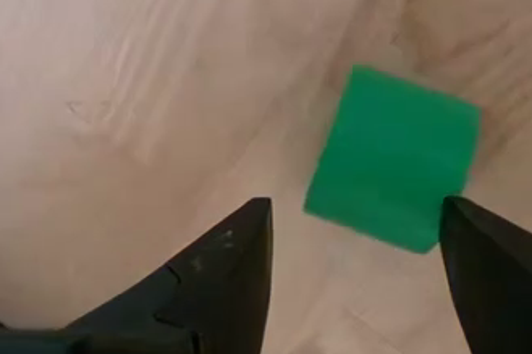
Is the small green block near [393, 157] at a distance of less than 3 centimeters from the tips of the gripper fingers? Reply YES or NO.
YES
